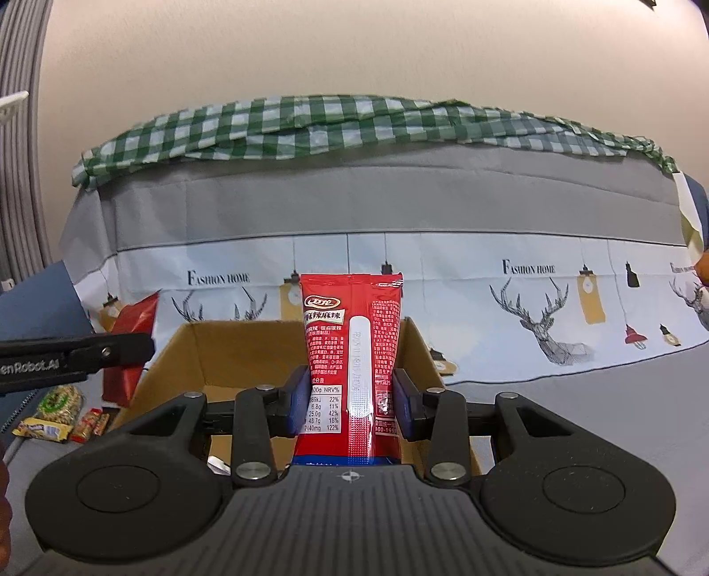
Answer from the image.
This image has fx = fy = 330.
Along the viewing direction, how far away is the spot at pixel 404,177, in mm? 595 millimetres.
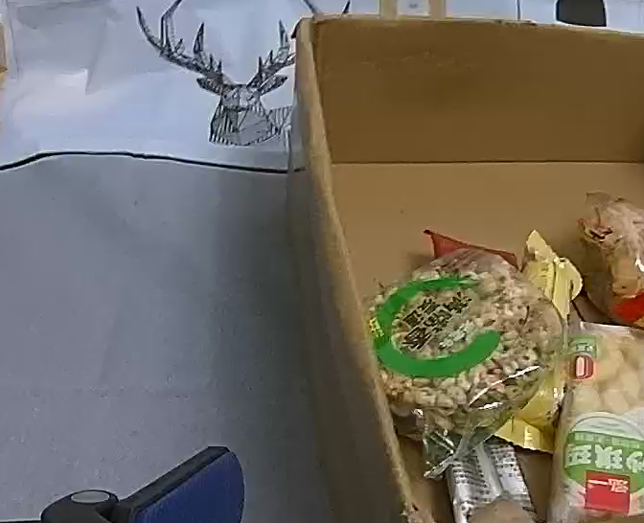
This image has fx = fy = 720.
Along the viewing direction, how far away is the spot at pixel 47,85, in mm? 602 millimetres.
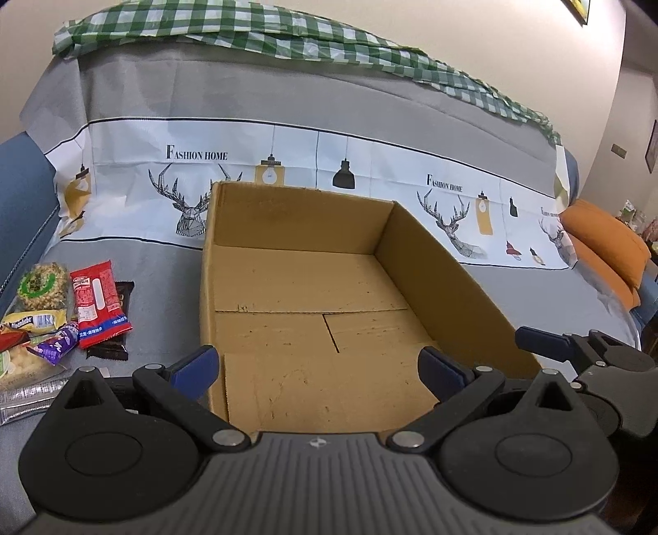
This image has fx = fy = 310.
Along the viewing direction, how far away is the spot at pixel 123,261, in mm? 377 millimetres.
